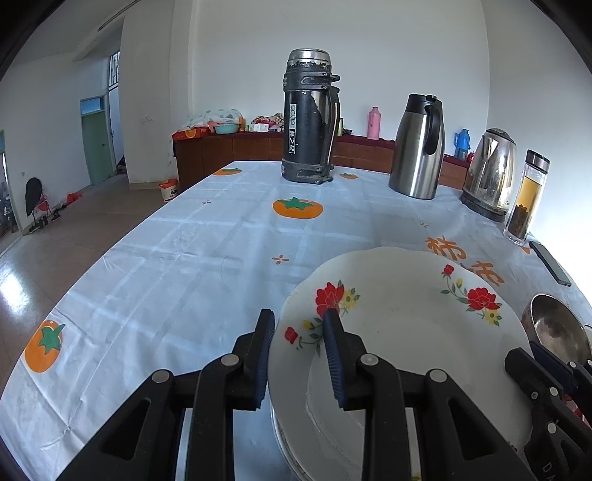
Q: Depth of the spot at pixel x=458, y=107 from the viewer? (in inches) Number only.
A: 70.9
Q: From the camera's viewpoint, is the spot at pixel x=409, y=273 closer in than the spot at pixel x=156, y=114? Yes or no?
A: Yes.
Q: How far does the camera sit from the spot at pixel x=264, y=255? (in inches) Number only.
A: 11.1
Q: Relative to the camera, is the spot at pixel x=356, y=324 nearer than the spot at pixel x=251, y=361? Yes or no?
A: No.
